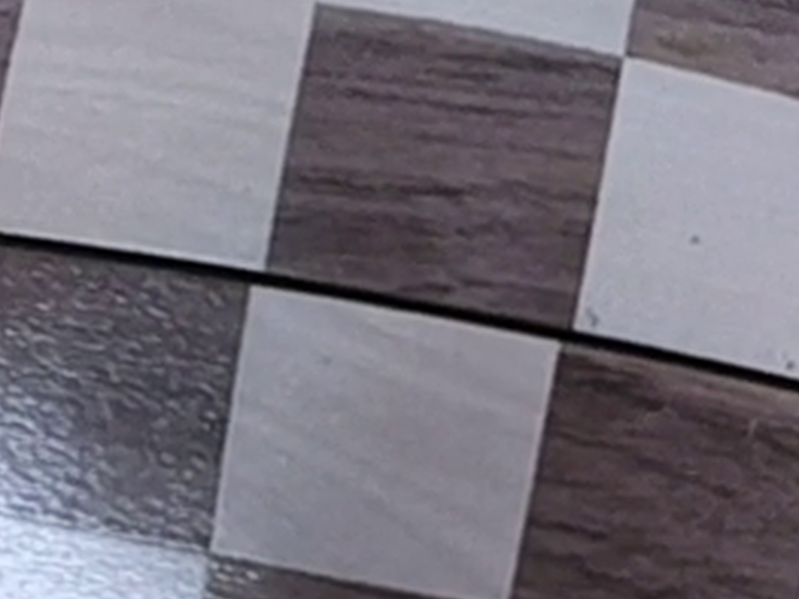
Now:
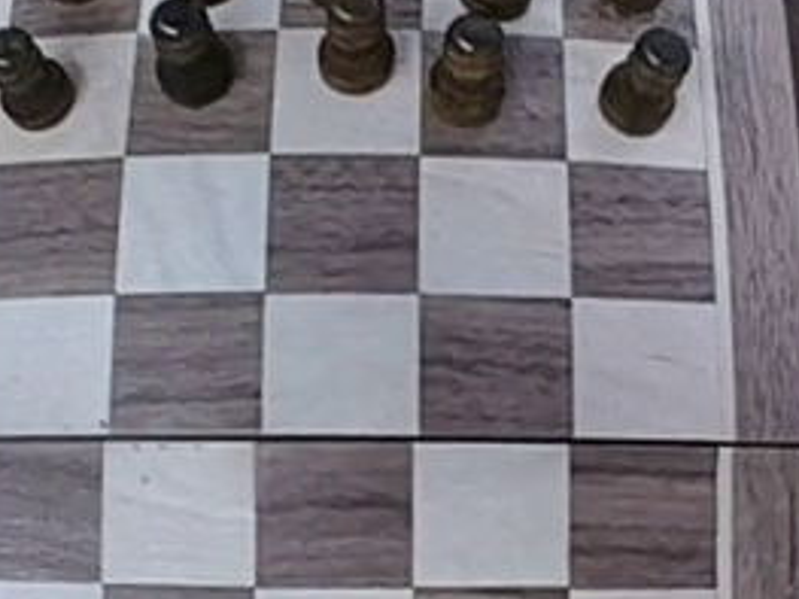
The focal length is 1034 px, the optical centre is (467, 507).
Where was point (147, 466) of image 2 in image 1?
out of view
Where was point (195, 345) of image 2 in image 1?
out of view
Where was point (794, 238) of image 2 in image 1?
out of view
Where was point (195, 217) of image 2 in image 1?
out of view
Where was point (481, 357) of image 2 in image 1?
out of view
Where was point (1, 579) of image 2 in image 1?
out of view
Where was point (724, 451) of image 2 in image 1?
out of view
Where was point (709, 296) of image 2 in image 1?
out of view
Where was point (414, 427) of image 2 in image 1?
out of view
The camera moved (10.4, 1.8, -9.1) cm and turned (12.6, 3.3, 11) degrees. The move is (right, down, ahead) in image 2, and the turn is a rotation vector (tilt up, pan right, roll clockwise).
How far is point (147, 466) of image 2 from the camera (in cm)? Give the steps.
Match in image 1: out of view, so can't triangulate
Estimated depth ≈ 19.5 cm
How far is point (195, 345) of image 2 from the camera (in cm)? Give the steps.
Match in image 1: out of view, so can't triangulate
Estimated depth ≈ 19.7 cm
